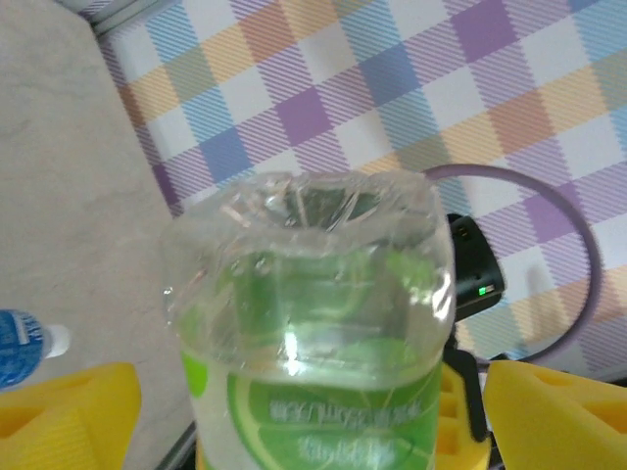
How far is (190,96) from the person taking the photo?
774 mm

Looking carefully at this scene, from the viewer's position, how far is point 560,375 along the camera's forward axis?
0.079 m

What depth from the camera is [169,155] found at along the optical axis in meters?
0.796

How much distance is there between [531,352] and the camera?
72.0cm

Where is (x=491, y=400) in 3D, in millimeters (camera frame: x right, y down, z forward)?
(44, 40, 92)

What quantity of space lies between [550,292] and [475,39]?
47.7 centimetres

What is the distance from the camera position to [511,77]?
2.211 feet

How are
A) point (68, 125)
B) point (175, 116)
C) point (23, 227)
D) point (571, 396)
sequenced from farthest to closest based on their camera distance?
point (175, 116) > point (68, 125) > point (23, 227) > point (571, 396)

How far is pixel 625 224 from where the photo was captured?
2.184 ft

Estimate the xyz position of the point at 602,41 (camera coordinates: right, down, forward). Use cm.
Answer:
(49.6, -32.9, 64.4)

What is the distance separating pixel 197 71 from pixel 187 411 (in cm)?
62.3

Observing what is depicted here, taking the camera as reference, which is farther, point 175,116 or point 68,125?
point 175,116

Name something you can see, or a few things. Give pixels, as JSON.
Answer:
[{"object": "lime-green label", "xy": [338, 416]}, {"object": "blue-labelled clear bottle", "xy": [20, 349]}]

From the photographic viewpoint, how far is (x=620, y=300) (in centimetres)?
68.4

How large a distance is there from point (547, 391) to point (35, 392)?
0.320ft

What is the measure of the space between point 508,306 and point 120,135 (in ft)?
2.531

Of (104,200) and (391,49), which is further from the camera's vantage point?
(391,49)

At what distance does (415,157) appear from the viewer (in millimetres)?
718
